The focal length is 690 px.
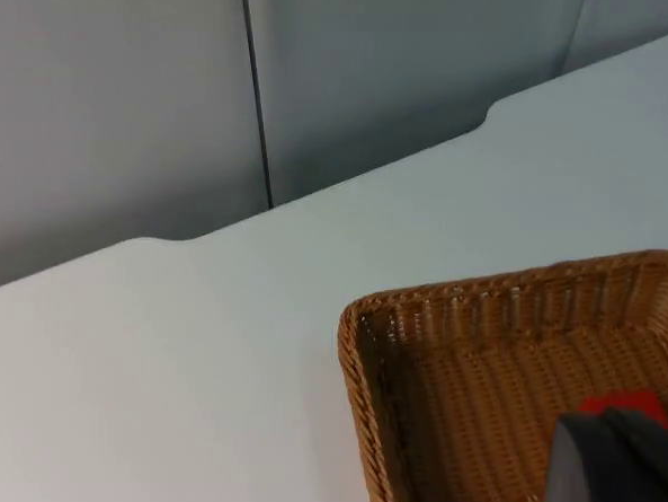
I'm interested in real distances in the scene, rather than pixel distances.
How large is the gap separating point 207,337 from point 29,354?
0.500ft

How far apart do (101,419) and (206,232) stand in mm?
268

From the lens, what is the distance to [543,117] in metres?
0.790

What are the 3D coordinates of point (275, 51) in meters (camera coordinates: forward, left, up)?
(0.644, 0.054, 0.184)

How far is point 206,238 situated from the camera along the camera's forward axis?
0.691 meters

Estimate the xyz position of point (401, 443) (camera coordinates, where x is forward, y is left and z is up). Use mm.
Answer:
(525, -52, -147)

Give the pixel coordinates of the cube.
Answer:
[630, 405]

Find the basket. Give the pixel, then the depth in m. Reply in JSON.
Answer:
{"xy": [356, 341], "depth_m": 0.526}

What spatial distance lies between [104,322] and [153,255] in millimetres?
85

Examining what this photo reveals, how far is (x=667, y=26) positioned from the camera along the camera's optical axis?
0.863 meters

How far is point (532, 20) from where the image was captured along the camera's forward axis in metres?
0.756

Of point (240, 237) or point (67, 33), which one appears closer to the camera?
point (67, 33)

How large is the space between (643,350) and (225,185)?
0.432 m

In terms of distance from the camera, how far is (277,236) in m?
0.687

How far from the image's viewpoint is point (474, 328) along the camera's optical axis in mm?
569

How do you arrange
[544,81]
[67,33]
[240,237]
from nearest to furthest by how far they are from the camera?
1. [67,33]
2. [240,237]
3. [544,81]

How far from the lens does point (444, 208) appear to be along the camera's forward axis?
702 millimetres

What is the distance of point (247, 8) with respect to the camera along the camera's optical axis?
602 millimetres

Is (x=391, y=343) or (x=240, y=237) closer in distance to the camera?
(x=391, y=343)
